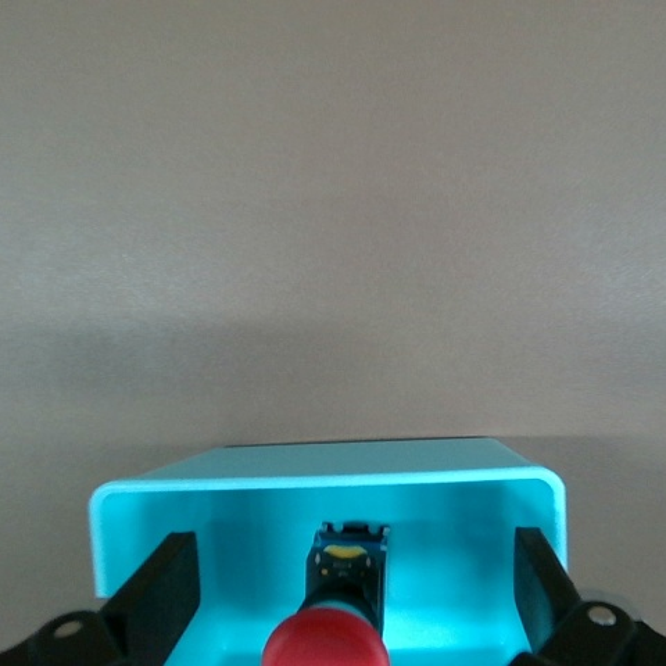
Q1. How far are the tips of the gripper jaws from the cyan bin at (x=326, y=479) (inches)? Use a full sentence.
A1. From the end effector fingertips to the cyan bin at (x=326, y=479) it is 0.8 in.

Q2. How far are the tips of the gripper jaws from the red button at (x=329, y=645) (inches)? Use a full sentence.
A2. From the end effector fingertips to the red button at (x=329, y=645) it is 1.2 in.

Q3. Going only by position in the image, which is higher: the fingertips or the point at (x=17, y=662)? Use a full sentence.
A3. The fingertips are higher in the image.

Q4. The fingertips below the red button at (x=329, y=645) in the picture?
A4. No.

